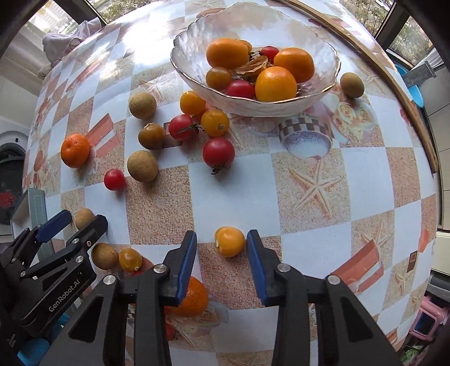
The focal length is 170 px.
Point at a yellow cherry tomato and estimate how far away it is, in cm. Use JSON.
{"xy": [229, 241], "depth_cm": 10.9}
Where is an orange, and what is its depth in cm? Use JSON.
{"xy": [193, 298], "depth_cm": 10.0}
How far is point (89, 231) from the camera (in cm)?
11.9
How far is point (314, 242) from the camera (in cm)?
11.9
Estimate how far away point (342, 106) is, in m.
0.120
